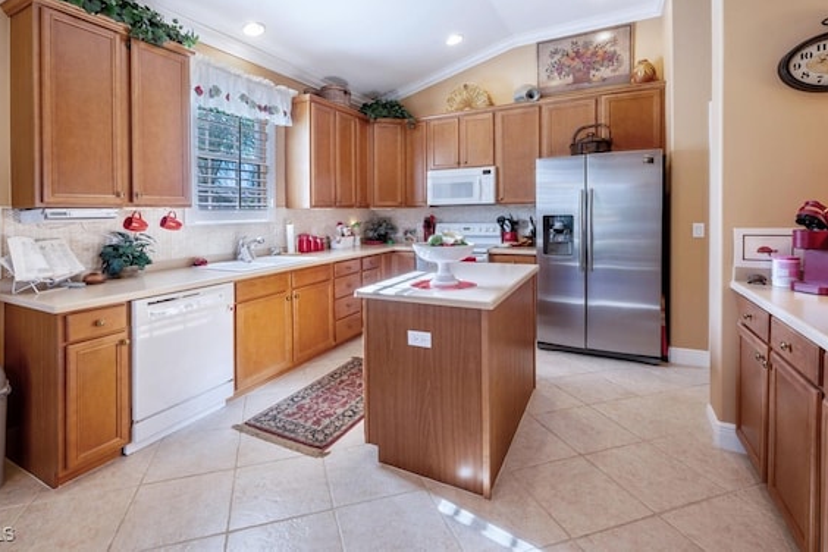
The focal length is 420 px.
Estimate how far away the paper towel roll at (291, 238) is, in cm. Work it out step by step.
Opposite edges: (289, 223), (291, 253)
Physical span ~ 30.8 cm
Apparent span = sqrt((291 - 289)**2 + (253 - 223)**2) = 30 px
Depth = focal length * physical span / apparent span = 420 * 30.8 / 30 = 431.2 cm
